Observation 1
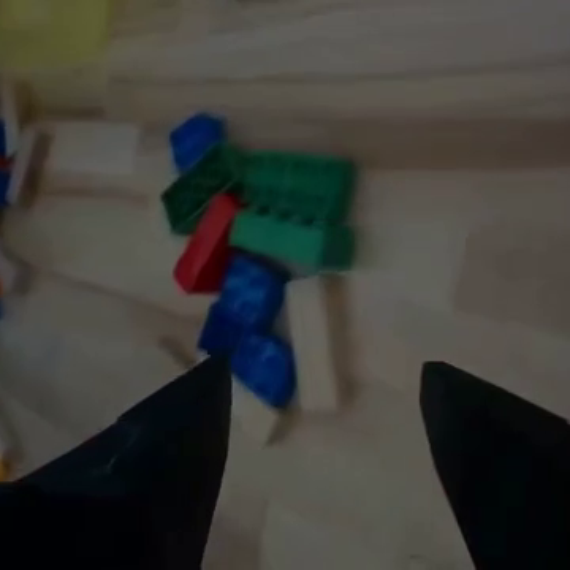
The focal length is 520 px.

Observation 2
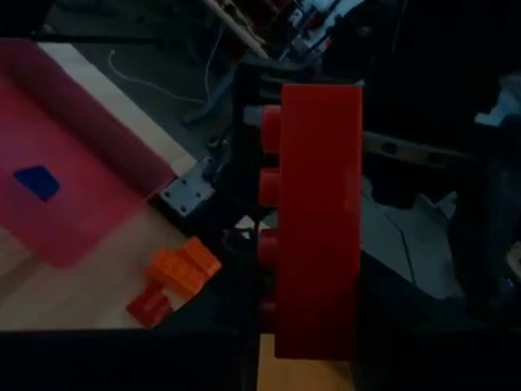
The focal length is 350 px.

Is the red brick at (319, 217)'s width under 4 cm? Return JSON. {"result": true}
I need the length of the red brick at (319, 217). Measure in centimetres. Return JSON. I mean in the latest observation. {"result_cm": 6.5}
